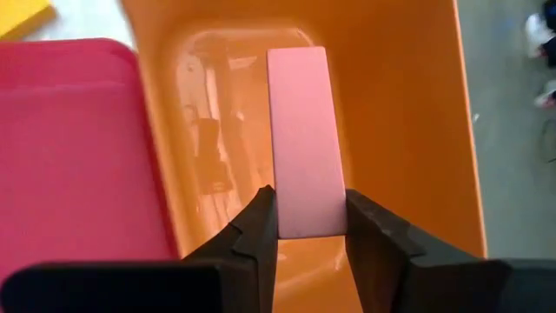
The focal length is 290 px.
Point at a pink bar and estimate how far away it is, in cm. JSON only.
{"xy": [307, 161], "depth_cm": 10.1}
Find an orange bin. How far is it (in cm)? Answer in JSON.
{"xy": [391, 40], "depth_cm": 21.2}
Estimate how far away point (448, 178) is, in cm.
19.9
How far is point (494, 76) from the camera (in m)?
1.741
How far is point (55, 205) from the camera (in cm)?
19.4
